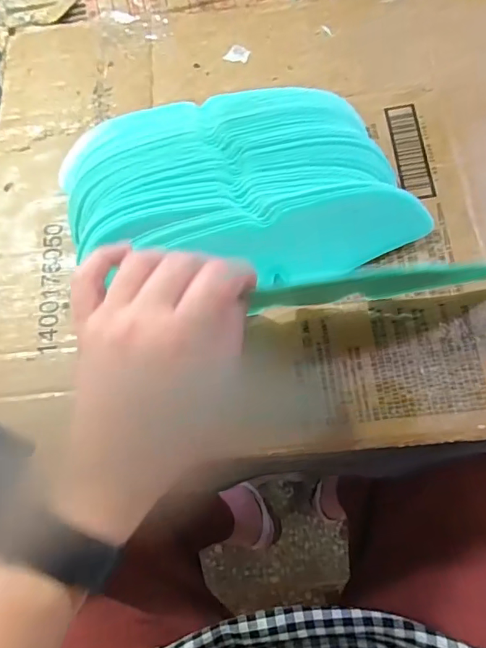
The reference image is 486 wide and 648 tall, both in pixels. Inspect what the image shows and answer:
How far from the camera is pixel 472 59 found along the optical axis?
39.6 cm

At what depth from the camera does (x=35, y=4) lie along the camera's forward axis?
46.0 centimetres

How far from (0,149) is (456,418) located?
425 millimetres

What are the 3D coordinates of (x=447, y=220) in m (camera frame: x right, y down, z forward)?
(0.155, -0.078, 0.348)

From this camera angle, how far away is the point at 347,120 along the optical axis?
0.349 m

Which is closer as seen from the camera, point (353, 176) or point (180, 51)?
point (353, 176)

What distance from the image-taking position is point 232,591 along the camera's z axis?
3.100 feet

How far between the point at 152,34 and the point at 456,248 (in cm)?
34.1

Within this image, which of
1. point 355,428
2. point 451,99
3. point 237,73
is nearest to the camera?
point 355,428

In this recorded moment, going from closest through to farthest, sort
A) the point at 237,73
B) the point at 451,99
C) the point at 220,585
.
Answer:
the point at 451,99 < the point at 237,73 < the point at 220,585

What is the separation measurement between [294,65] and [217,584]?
0.942 meters

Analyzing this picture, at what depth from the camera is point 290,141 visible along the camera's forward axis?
333 millimetres

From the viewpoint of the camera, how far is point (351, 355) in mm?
323

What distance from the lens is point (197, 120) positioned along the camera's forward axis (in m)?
0.354

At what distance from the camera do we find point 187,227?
0.318m

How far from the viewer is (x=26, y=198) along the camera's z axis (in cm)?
37.4

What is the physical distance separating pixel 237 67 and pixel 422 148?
0.183 metres

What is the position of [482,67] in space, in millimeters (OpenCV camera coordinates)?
(204, -219, 392)

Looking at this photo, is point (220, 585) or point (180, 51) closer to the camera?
point (180, 51)

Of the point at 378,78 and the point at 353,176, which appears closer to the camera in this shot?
the point at 353,176

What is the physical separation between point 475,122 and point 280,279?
8.16 inches

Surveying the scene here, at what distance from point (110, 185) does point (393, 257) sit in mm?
217

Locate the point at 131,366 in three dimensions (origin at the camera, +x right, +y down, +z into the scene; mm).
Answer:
(-52, 20, 214)
